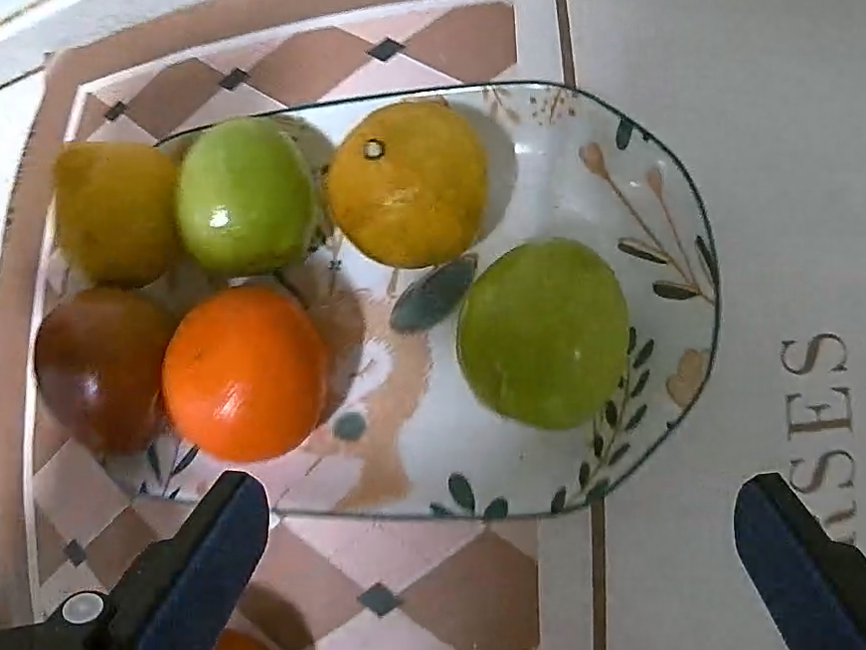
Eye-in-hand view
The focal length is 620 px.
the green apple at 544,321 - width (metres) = 0.050
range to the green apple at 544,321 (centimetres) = 17.4
